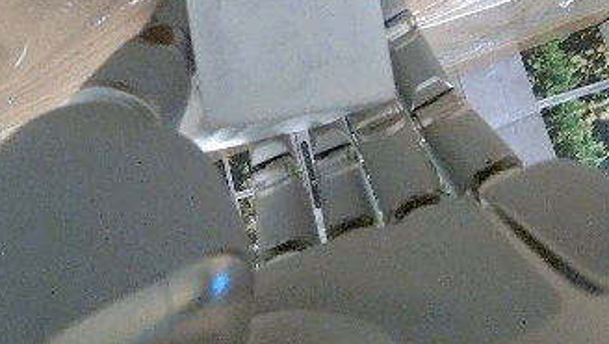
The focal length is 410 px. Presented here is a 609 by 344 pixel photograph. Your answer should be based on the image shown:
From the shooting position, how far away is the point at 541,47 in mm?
679

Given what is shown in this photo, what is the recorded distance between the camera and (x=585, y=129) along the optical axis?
66.6cm

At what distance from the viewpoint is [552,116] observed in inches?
26.79

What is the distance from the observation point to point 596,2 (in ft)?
1.423

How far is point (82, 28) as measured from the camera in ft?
0.466

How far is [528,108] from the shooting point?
692mm

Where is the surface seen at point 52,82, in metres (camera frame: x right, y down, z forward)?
(-0.114, -0.037, 0.181)

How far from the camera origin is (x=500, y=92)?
70.4 cm

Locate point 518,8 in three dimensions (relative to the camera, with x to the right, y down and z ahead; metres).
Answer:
(0.176, -0.125, 0.333)

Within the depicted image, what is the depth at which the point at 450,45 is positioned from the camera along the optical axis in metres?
0.402

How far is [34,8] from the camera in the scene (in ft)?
0.395

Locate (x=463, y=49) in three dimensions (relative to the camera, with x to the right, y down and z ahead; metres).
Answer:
(0.176, -0.126, 0.451)
